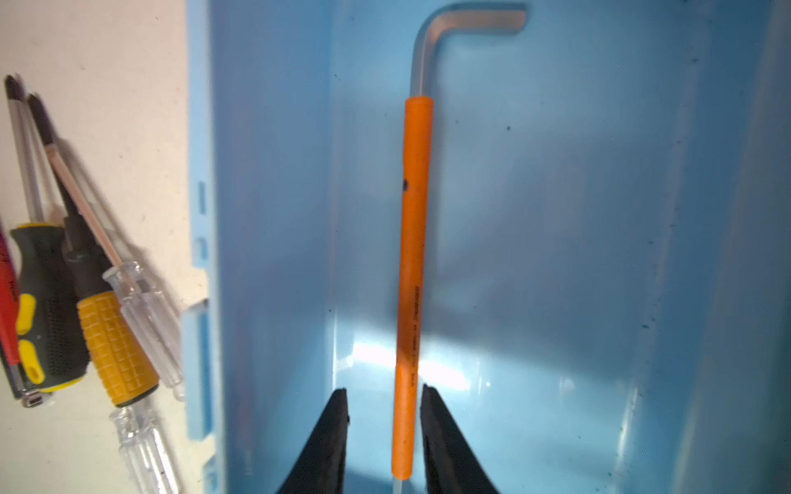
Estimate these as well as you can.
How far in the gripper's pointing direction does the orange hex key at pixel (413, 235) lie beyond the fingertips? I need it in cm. 4.4 centimeters.
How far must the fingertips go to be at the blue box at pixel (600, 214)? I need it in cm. 11.0 centimeters.
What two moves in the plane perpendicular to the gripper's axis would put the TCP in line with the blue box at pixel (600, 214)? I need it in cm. 9.0 centimeters right; 4.8 centimeters up.
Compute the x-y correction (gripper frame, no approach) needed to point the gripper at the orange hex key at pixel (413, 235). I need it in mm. 15 millimeters right; 39 millimeters up.
